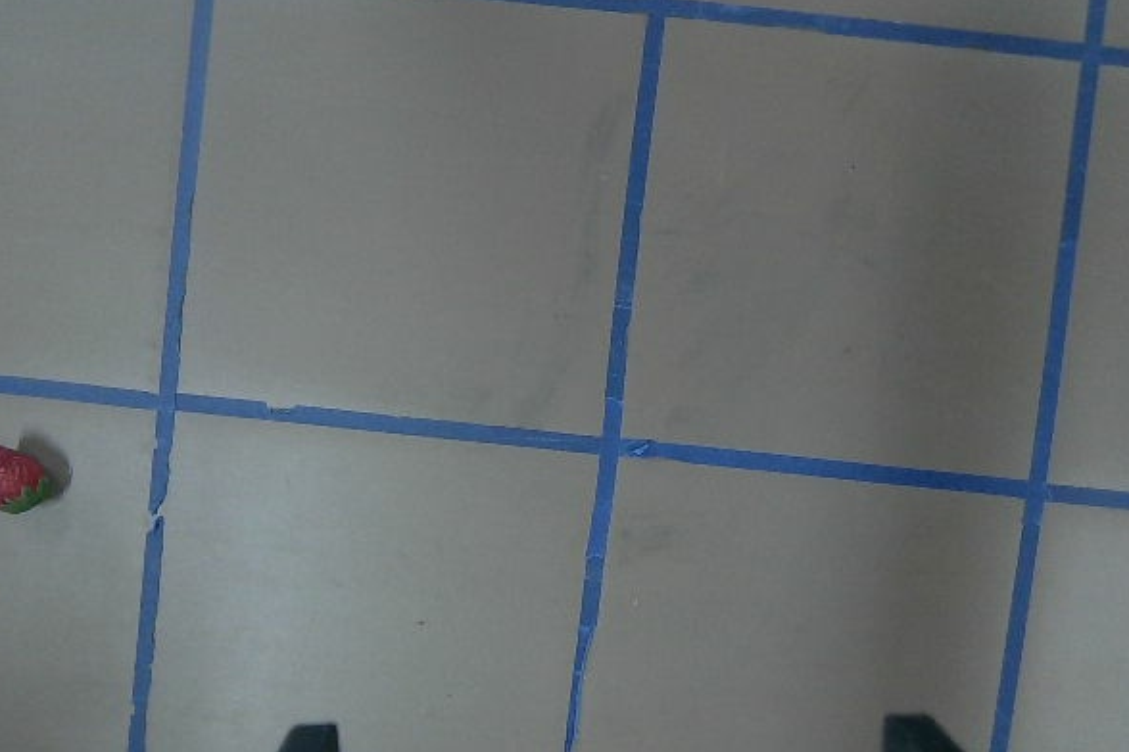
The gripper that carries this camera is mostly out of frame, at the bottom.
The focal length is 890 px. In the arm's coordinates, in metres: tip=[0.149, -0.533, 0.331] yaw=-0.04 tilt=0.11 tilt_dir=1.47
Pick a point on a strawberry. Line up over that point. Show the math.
Strawberry: pixel (12, 484)
Going straight down, the gripper lands at: (564, 531)
Gap right in the picture ~ -0.285 m
Gap up in the picture ~ 0.035 m
Picture right, in the arm's axes = (cos(yaw), sin(yaw)) = (cos(-0.04), sin(-0.04)) = (0.999, -0.040)
Picture up, in the arm's axes = (-sin(yaw), cos(yaw)) = (0.040, 0.999)
Move = gap right * picture right + gap up * picture up = -0.285 * (0.999, -0.040) + 0.035 * (0.040, 0.999) = (-0.283, 0.046) m
Target = tip + move = (0.149, -0.533) + (-0.283, 0.046) = (-0.134, -0.487) m
Distance to move = sqrt((-0.283)**2 + 0.046**2) = 0.287 m
Already lined up (within 0.02 m)? 0.287 >= 0.02, so no
